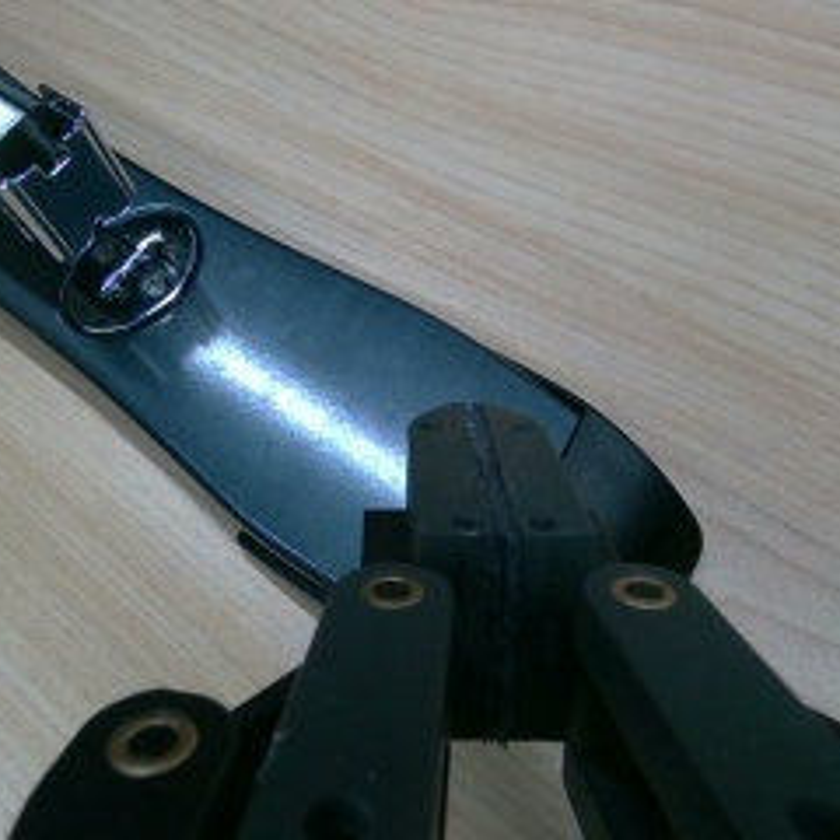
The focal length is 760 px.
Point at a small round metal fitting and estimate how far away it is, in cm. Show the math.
Position in the image: (131, 274)
Edge pixels: (91, 332), (174, 207)
Span in the image = √((174 − 91)² + (332 − 207)²) = 150 px
Real span ≈ 2.7 cm
Distance from the camera = focal length × real span ÷ span in the image = 760 × 2.7 ÷ 150 = 13.7 cm
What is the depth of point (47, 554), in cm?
13.5
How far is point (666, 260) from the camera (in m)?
0.145
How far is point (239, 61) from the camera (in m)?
0.183
